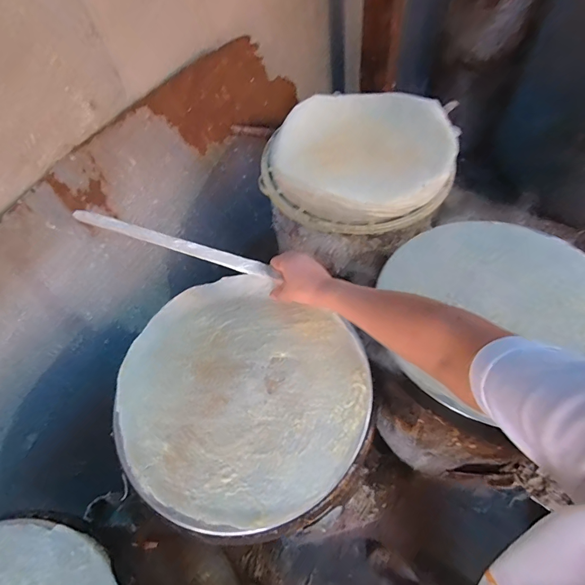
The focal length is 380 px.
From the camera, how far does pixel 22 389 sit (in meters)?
0.736

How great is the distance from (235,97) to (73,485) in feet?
3.240

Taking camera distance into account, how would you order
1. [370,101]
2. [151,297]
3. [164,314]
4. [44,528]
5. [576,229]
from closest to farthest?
[44,528], [164,314], [370,101], [151,297], [576,229]

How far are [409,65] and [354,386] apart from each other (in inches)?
71.17

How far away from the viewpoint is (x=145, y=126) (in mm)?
809

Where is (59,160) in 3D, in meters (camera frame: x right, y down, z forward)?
(-0.430, -0.244, 0.696)

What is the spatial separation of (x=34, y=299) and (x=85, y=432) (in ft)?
1.158

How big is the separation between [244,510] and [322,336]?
0.258 metres

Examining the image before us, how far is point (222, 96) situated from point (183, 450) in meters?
0.789

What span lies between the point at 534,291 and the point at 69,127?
0.853 meters

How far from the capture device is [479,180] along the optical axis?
1918 mm

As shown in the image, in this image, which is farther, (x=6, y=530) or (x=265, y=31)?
(x=265, y=31)

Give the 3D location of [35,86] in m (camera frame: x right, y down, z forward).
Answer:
(-0.426, -0.342, 0.627)

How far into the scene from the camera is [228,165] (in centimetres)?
101.7

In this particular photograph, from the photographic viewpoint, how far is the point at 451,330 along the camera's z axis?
378 mm

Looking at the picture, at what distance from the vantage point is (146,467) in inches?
19.95

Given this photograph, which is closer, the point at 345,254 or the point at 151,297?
the point at 345,254

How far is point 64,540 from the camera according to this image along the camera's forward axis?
468 millimetres

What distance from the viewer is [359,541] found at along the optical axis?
44.37 inches

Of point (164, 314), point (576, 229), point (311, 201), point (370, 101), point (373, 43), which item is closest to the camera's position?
point (164, 314)

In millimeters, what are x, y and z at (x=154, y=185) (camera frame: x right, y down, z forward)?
(-321, -250, 880)

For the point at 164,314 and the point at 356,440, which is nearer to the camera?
the point at 356,440

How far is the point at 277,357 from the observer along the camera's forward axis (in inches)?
22.63
